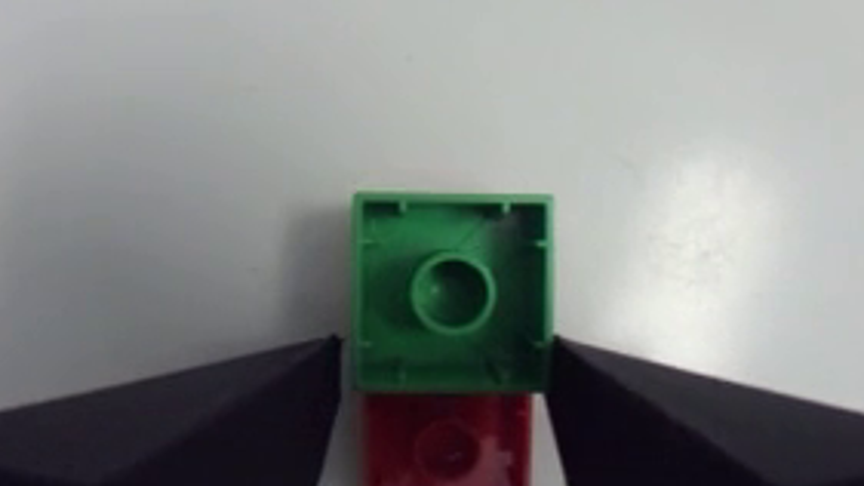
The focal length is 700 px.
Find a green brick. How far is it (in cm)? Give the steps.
Position in the image: (450, 250)
Endpoints: (450, 393), (454, 196)
Apparent span = √((454 − 450)² + (393 − 196)²) = 197 px
Actual span ≈ 3.2 cm
Distance = focal length × actual span ÷ apparent span = 700 × 3.2 ÷ 197 = 11.4 cm
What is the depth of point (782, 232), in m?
0.142
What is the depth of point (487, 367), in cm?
11.1
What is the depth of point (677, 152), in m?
0.143
